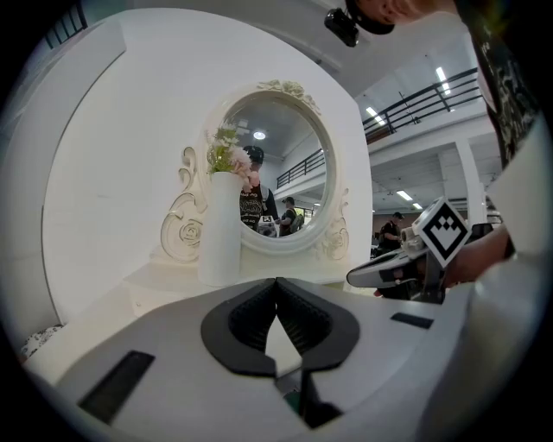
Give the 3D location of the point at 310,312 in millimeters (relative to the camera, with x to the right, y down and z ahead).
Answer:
(21, 55, 66)

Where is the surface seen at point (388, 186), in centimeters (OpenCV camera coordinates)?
(384.9, -107.8, 357.1)

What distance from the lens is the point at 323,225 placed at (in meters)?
0.458

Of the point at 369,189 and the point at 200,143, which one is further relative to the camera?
the point at 369,189

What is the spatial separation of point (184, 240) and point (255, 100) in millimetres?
540

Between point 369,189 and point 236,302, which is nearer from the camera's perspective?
point 236,302

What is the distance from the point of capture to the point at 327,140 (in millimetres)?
502

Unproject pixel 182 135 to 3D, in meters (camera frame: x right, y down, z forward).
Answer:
(-0.266, -0.237, 0.289)

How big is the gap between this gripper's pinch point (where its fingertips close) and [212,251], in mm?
185

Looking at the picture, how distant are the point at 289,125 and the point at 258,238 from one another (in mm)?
476

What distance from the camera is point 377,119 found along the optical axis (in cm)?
229.0

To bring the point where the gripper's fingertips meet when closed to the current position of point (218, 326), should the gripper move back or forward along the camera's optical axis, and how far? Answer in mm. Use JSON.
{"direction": "back", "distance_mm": 63}

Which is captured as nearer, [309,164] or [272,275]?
[272,275]

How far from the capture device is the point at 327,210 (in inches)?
18.67

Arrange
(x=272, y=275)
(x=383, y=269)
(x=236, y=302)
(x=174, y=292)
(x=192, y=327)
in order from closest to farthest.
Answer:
(x=192, y=327), (x=236, y=302), (x=383, y=269), (x=174, y=292), (x=272, y=275)

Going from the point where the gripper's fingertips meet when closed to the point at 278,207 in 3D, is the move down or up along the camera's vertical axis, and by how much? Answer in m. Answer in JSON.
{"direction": "up", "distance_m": 0.091}

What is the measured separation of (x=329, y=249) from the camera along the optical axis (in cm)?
47.8

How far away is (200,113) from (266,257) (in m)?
0.495

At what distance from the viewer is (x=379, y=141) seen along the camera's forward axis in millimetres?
2017

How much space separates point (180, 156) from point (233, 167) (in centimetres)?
18.5

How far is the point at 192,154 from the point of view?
0.968 feet

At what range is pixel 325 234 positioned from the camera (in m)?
0.471

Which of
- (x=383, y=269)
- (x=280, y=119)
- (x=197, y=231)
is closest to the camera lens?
(x=383, y=269)

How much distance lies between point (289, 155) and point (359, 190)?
41.9 centimetres

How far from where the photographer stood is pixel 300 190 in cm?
49.3

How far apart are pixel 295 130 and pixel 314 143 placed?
0.107 meters

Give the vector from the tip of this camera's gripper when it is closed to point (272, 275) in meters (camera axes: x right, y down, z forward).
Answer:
(-0.017, 0.103, 0.226)
